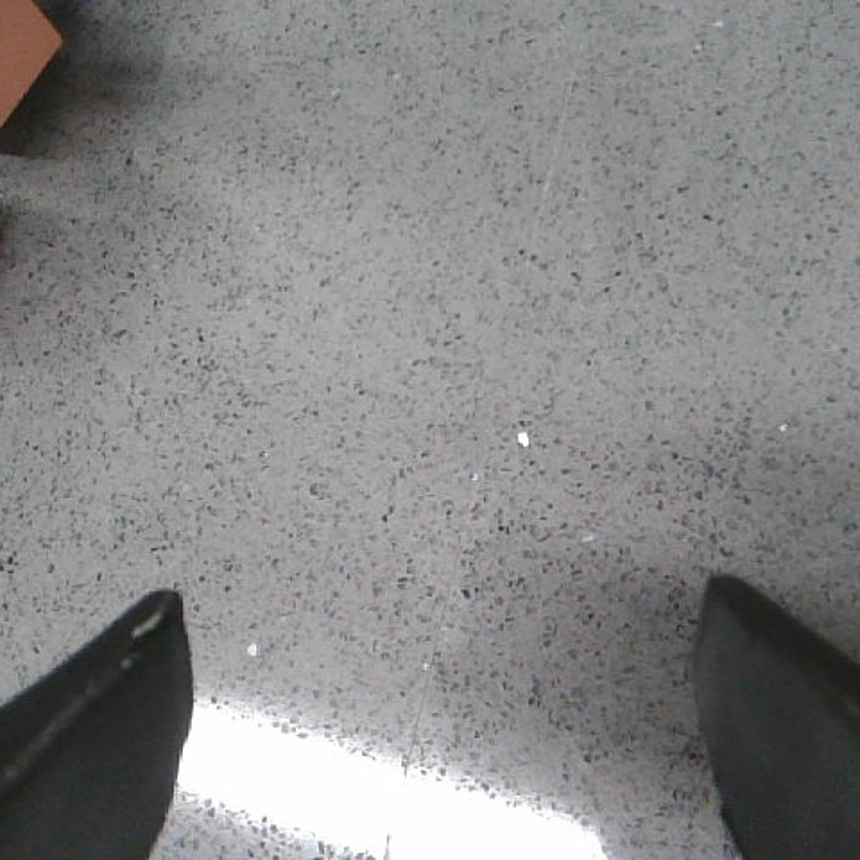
Is the bright glare strip @ (341, 796) positioned to the left or right of the gripper in this frame?
Left
If the hand keeps moving straight where it points, how far until the fingertips are level with the bright glare strip @ (341, 796)? No need to be exact.
Approximately 12 centimeters
Need the vertical delta between the gripper's pointing axis and the bright glare strip @ (341, 796) in tool coordinates. No need to be exact.
14 centimeters down
